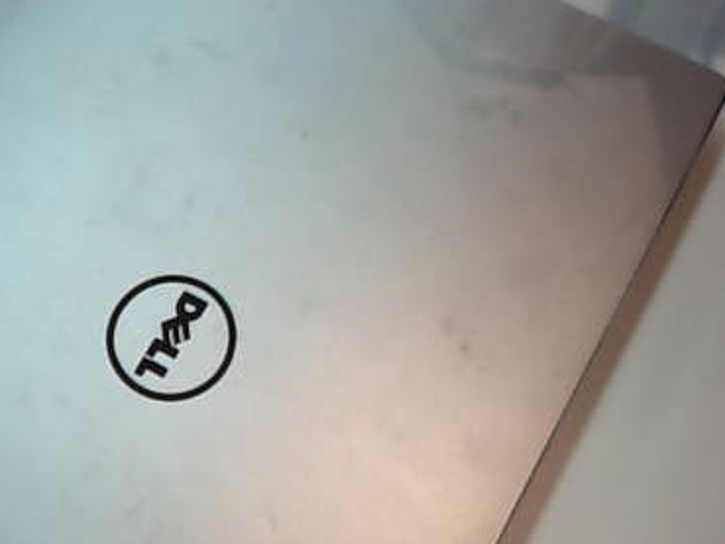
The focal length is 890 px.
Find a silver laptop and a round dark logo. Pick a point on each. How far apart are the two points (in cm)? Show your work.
Silver laptop: pixel (221, 291), depth ~ 27.6 cm
Round dark logo: pixel (171, 326), depth ~ 27.4 cm
Gap across the image ~ 1.9 cm
Depth gap = 27.6 - 27.4 = 0.2 cm
Total distance = sqrt(gap across the image**2 + depth gap**2) = sqrt(1.9**2 + 0.2**2) = 1.9 cm
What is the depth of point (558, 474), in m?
0.278
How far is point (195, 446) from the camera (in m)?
0.265
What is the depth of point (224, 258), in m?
0.279
